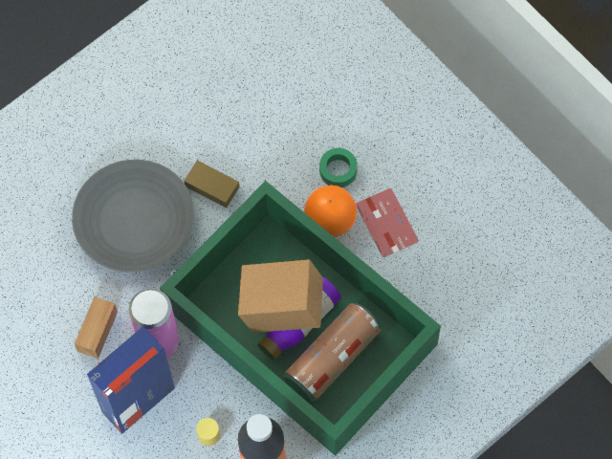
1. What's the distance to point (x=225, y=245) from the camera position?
approx. 2.46 m
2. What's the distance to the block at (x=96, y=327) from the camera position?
approx. 2.43 m
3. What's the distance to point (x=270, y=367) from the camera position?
approx. 2.44 m
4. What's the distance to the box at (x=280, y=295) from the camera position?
approx. 2.36 m
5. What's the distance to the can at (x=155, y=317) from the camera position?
approx. 2.33 m
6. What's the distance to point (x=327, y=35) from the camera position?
approx. 2.62 m
